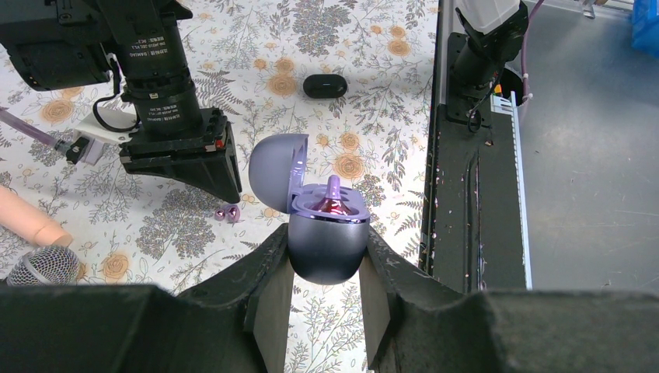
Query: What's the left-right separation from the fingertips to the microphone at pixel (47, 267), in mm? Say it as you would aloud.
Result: Two hundred eighty-one millimetres left
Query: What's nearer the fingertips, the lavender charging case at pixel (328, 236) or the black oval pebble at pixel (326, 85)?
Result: The lavender charging case
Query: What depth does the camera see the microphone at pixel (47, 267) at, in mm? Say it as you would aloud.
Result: Three hundred twenty-nine millimetres
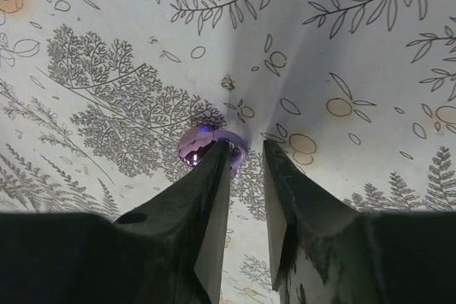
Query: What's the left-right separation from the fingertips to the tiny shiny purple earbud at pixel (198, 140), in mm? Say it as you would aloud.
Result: Twenty millimetres left
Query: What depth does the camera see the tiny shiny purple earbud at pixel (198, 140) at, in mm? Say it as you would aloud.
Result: One hundred fifty-five millimetres
